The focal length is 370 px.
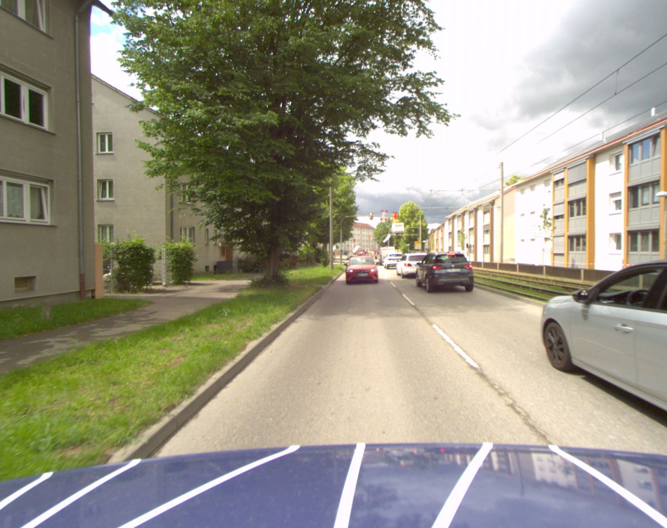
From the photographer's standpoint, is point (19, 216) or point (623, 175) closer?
point (19, 216)

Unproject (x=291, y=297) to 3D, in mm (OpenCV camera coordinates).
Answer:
(-1282, 1063, 12146)

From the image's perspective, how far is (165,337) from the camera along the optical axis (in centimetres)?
752

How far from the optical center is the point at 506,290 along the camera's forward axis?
17.1 m

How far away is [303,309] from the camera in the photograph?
35.5 ft

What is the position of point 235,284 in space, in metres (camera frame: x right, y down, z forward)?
(-5.04, 1.06, 20.10)

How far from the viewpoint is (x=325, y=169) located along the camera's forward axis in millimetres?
15126

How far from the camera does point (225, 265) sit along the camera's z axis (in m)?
26.8

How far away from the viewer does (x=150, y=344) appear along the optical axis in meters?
6.66

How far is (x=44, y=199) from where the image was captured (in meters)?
11.0

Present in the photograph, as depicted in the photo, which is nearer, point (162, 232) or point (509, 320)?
point (509, 320)

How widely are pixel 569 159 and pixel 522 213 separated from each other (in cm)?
675

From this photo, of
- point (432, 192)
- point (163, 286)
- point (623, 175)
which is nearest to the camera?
point (163, 286)

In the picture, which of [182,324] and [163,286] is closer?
[182,324]

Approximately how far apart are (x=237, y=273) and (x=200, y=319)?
19.0m

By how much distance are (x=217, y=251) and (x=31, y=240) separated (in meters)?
16.9

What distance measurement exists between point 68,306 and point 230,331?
22.3 ft

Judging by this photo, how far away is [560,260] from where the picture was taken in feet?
97.4

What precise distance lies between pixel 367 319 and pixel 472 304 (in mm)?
4377

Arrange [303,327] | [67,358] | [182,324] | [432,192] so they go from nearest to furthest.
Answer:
[67,358] → [182,324] → [303,327] → [432,192]

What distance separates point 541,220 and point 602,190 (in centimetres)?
918

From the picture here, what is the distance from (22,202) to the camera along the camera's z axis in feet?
34.1

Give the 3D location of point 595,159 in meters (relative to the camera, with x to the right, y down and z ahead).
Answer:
(18.69, -7.44, 25.07)
